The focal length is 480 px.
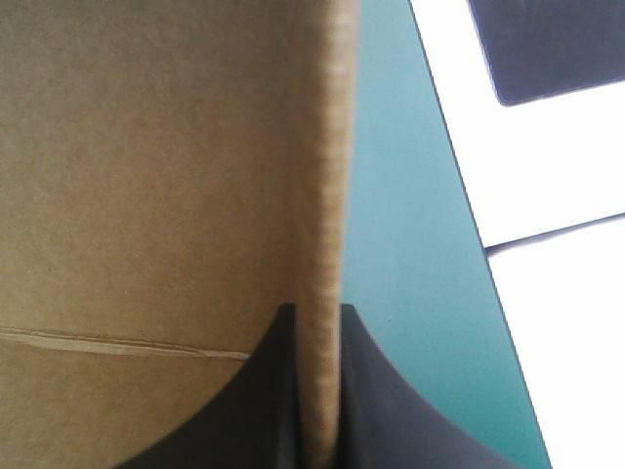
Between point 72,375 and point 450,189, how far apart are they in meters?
0.257

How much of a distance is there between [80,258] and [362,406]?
13.2cm

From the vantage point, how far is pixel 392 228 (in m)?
0.329

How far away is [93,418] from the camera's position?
176 millimetres

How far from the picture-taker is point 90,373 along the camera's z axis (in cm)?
17.6

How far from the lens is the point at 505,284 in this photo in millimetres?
341

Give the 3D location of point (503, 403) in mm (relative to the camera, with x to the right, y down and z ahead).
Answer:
(129, 129, 328)

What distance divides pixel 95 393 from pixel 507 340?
0.865 ft

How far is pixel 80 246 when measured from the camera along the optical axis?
17.0cm

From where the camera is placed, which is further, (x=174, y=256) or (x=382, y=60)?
(x=382, y=60)

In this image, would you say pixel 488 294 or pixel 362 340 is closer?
pixel 362 340

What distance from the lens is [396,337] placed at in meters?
0.321

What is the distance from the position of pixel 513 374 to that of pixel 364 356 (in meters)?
0.283

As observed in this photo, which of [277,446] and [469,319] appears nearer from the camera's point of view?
[277,446]

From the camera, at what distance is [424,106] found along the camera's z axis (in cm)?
34.3

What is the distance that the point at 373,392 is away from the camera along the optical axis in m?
0.080

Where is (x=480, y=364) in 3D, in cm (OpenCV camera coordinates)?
(11.5, 10.3, 32.8)
